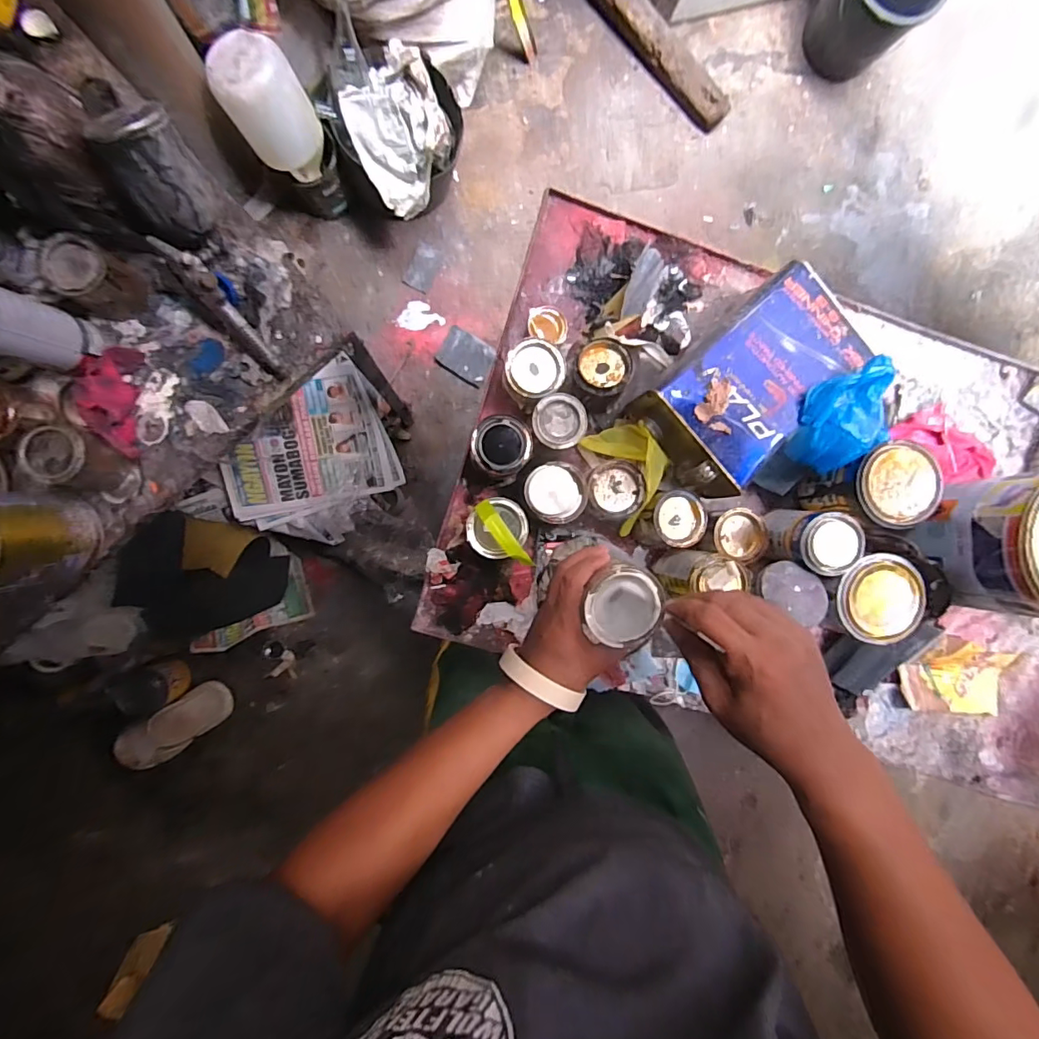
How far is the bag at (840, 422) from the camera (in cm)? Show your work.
Edge pixels: (786, 455), (891, 359)
Physical size ≈ 16.3 cm
Size in the image = √((891 − 786)² + (455 − 359)²) = 142 px
Focal length ≈ 510 px
Depth = focal length × physical size ÷ size in the image = 510 × 16.3 ÷ 142 = 58.5 cm
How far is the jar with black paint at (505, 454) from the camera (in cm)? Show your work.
Edge pixels: (501, 415), (502, 484)
Physical size ≈ 8.7 cm
Size in the image = √((502 − 501)² + (484 − 415)²) = 69 px
Depth = focal length × physical size ÷ size in the image = 510 × 8.7 ÷ 69 = 64.3 cm
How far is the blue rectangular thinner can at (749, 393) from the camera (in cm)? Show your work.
Edge pixels: (671, 463), (840, 306)
Physical size ≈ 28.8 cm
Size in the image = √((840 − 671)² + (463 − 306)²) = 231 px
Depth = focal length × physical size ÷ size in the image = 510 × 28.8 ÷ 231 = 63.6 cm
